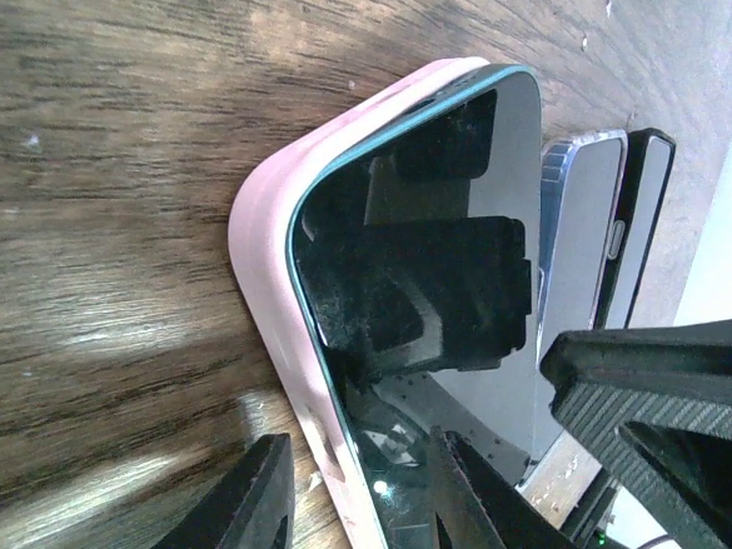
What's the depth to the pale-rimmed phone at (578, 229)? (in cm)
From where the picture was taken, the pale-rimmed phone at (578, 229) is about 19.1 centimeters away.

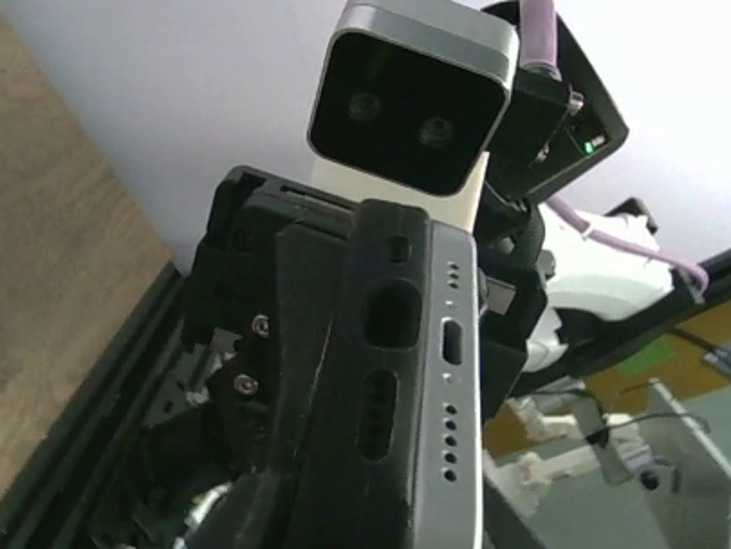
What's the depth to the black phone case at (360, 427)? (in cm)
From where the picture was taken, the black phone case at (360, 427) is about 8.1 centimeters away.

